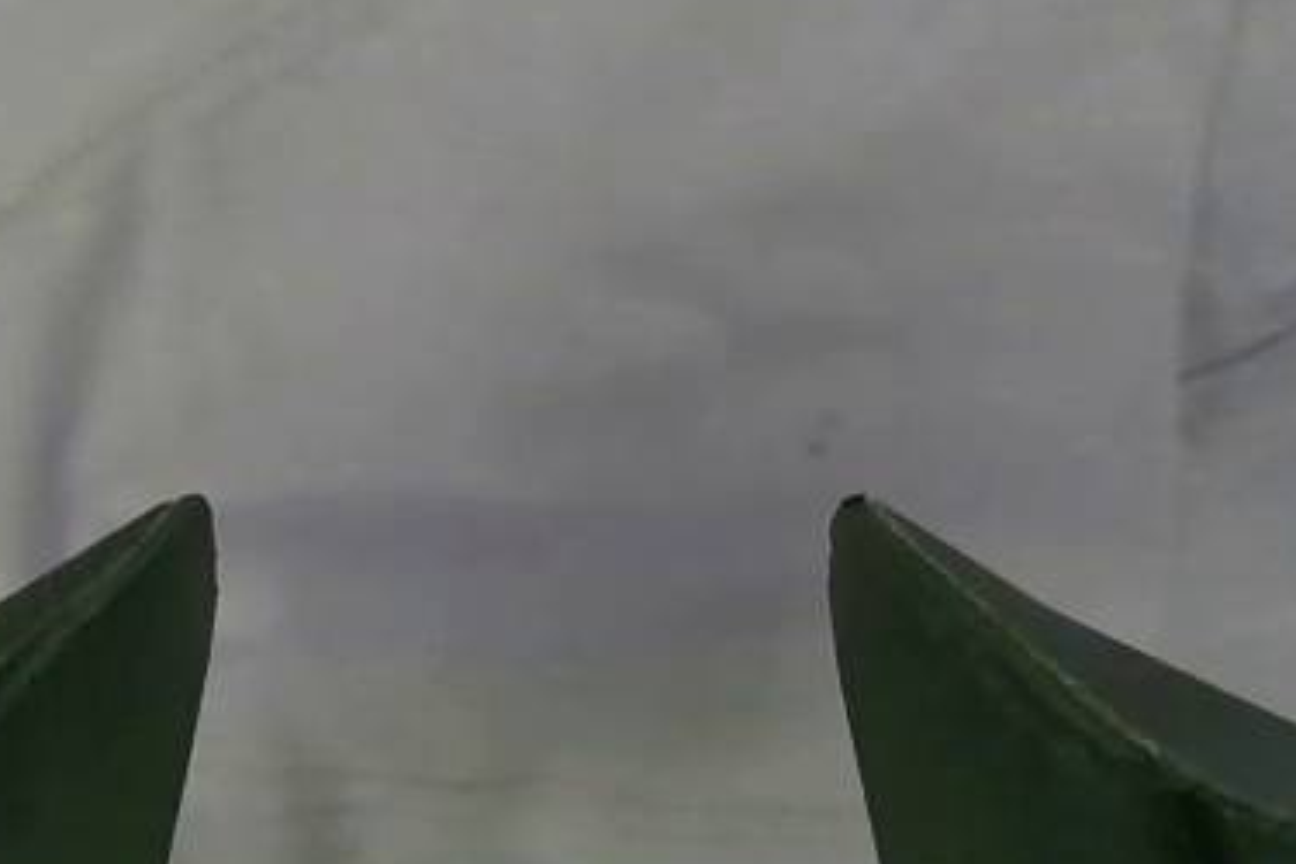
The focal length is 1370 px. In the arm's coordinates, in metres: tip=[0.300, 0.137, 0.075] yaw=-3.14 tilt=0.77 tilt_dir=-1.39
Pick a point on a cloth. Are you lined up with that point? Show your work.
Cloth: at (523, 60)
Going straight down, the gripper lands at: (597, 438)
Offset right in the image ≈ -0.011 m
Offset up in the image ≈ 0.058 m
Image right, in the arm's axes = (cos(yaw), sin(yaw)) = (cos(-3.14), sin(-3.14)) = (-1.000, -0.002)
Image up, in the arm's axes = (-sin(yaw), cos(yaw)) = (0.002, -1.000)
Move = offset right × image right + offset up × image up = -0.011 × (-1.000, -0.002) + 0.058 × (0.002, -1.000) = (0.011, -0.058) m
Goal = tip + move = (0.300, 0.137) + (0.011, -0.058) = (0.311, 0.079) m
Distance to move = √(0.011² + (-0.058)²) = 0.059 m
Lined up (within 0.02 m)? 0.059 ≥ 0.02, so no
